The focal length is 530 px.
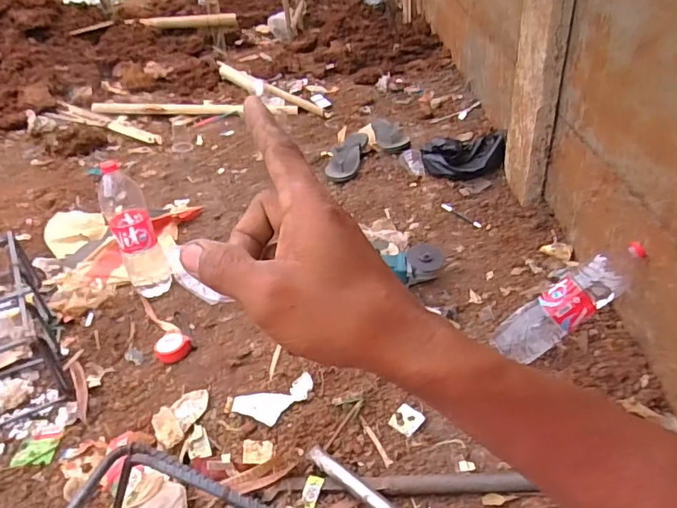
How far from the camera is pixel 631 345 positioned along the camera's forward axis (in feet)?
3.070

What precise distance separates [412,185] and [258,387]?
0.821 meters

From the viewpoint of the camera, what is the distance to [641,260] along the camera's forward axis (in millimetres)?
904

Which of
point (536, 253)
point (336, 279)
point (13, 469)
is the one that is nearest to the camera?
point (336, 279)

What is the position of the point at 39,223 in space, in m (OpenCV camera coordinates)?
(-0.813, -0.082, 1.500)

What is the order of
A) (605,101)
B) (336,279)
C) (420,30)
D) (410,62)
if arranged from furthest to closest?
(420,30) → (410,62) → (605,101) → (336,279)

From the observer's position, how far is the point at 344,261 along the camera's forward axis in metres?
0.244

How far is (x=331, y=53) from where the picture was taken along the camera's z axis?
2.387 meters

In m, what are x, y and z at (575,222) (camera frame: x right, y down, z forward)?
(0.541, -0.072, 1.168)

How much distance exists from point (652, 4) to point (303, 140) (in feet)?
4.118

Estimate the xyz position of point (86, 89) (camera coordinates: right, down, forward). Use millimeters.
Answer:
(-1035, -680, 2252)

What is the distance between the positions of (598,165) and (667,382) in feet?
1.457

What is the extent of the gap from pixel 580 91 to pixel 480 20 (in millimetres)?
914

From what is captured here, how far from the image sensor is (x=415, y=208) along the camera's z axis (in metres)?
1.451

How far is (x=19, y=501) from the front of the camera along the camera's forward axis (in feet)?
2.776

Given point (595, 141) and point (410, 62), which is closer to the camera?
point (595, 141)

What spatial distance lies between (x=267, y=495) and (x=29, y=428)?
463 mm

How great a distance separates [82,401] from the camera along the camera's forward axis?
0.970m

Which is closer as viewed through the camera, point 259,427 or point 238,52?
point 259,427

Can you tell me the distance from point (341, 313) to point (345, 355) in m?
0.020

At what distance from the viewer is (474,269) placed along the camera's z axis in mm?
1202

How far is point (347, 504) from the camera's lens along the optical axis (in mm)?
780

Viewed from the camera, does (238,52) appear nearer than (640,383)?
No
